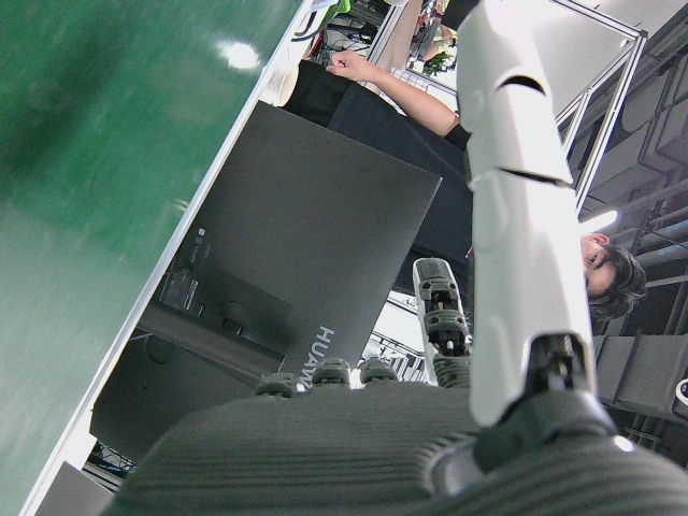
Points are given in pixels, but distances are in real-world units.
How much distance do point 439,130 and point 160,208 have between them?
1227mm

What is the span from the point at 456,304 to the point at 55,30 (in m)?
0.162

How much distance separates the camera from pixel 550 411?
0.068 meters

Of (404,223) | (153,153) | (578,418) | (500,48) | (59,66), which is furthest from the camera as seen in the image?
(404,223)

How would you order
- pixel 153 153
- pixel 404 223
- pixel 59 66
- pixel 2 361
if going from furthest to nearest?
pixel 404 223 → pixel 153 153 → pixel 2 361 → pixel 59 66

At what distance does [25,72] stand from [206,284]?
0.515 metres

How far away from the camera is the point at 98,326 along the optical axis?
0.219 m

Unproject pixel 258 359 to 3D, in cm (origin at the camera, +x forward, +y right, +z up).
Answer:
(54.7, -9.5, -10.7)

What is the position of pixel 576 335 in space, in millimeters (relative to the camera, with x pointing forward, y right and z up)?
(73, 34, -11)

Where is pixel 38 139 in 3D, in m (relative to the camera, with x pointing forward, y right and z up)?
(0.137, -0.085, 0.034)

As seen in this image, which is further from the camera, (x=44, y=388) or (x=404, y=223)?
(x=404, y=223)

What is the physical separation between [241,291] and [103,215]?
43.1cm

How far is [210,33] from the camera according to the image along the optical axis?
0.203 meters

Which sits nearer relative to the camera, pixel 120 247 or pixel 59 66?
pixel 59 66

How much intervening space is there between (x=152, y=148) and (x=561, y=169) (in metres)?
0.162

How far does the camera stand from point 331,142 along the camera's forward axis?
57.3 centimetres

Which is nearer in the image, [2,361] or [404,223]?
[2,361]

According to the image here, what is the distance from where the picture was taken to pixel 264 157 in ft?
1.935

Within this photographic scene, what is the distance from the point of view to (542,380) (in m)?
0.072

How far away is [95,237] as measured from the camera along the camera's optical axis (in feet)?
0.613

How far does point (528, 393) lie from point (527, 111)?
51 millimetres

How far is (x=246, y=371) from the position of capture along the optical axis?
0.545 m

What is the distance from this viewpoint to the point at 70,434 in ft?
0.788
